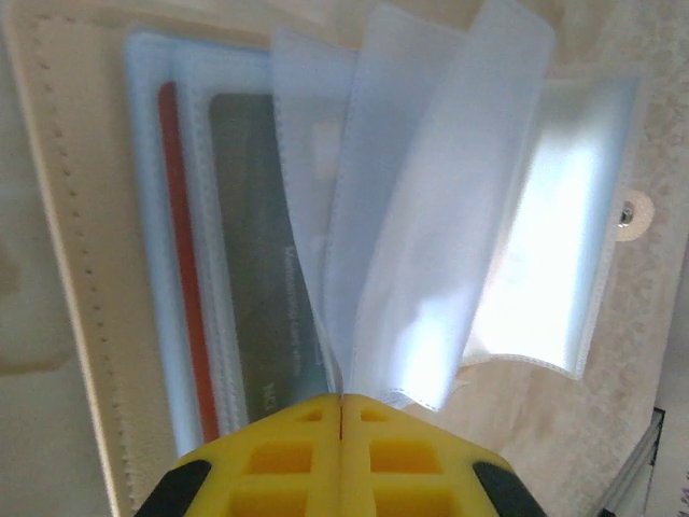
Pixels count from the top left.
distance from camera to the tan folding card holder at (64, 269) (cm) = 7
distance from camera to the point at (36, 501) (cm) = 7
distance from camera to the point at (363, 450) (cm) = 7
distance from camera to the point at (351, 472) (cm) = 6
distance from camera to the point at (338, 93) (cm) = 9
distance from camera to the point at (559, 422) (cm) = 26
